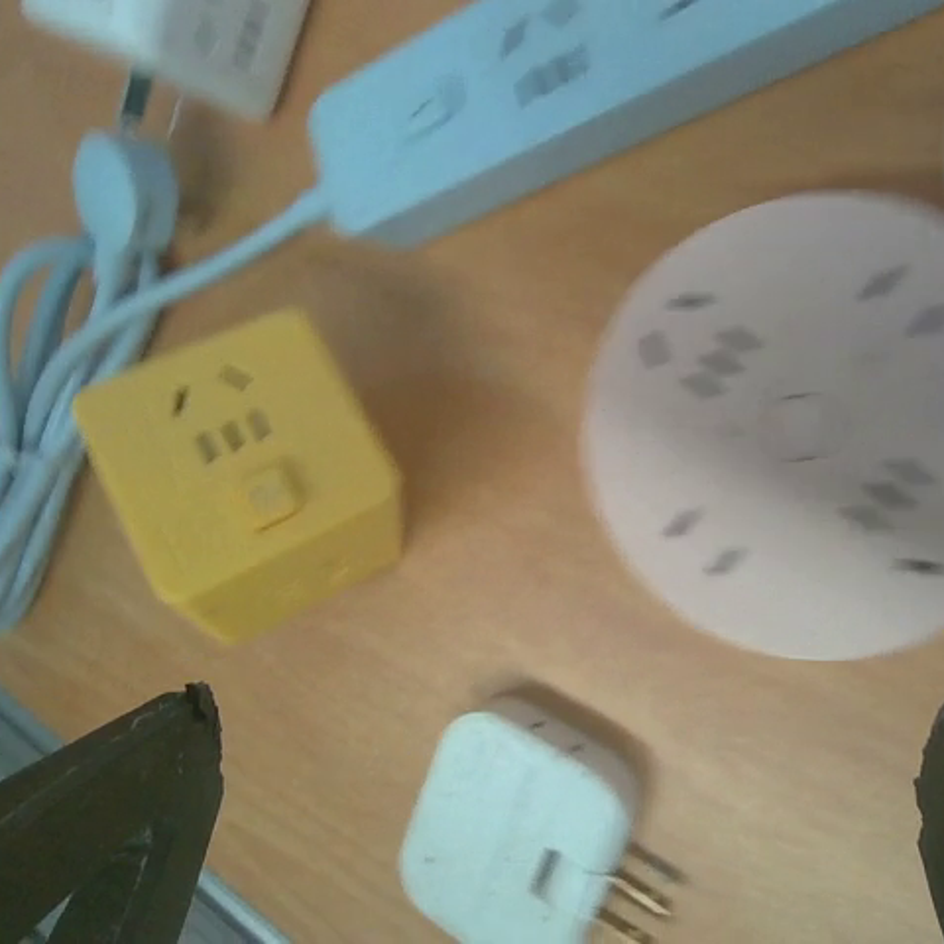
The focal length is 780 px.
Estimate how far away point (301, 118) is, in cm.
25.4
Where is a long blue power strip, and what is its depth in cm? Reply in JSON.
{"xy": [571, 89], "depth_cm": 18.7}
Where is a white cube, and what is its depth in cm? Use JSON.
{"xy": [166, 44], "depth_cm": 21.5}
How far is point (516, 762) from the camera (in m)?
0.206
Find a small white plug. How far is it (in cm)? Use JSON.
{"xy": [520, 826], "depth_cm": 20.5}
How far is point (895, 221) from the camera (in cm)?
15.7
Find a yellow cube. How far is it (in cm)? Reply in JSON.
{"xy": [235, 472], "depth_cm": 17.8}
